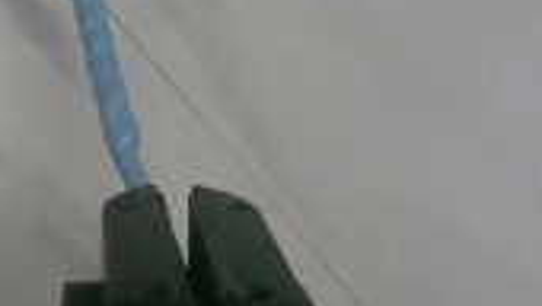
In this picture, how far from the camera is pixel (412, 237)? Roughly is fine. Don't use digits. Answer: seventeen centimetres
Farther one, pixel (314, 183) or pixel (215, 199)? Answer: pixel (314, 183)
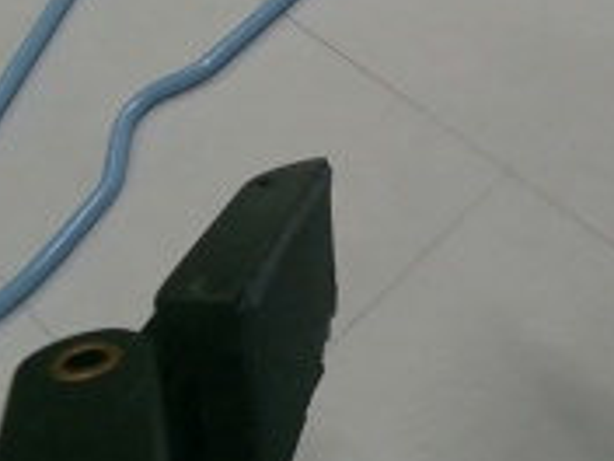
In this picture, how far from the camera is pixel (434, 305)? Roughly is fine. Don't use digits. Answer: sixteen centimetres
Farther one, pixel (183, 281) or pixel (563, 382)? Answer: pixel (563, 382)
